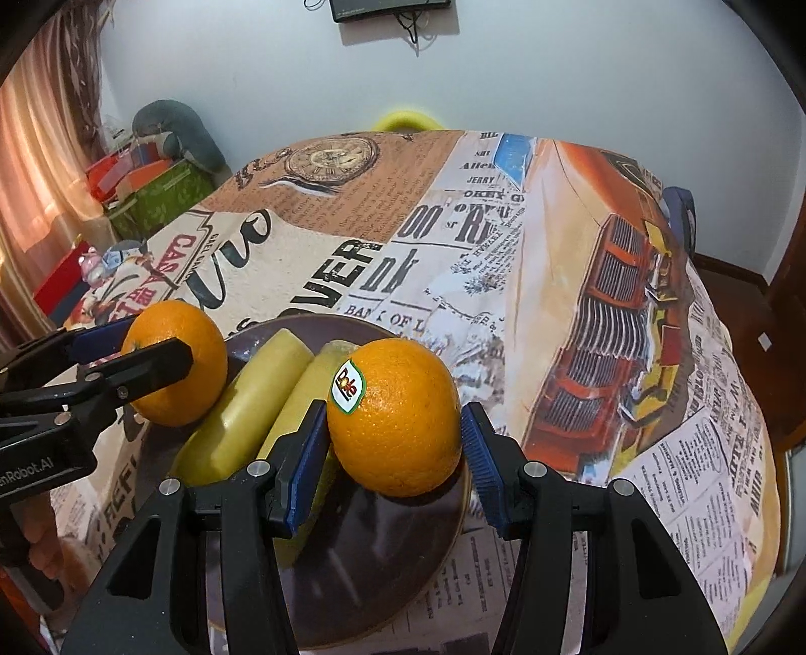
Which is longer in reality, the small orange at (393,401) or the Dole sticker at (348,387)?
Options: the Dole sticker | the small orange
the small orange
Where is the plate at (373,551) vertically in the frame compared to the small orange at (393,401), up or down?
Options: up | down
down
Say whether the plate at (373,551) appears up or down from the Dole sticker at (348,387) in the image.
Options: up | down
down
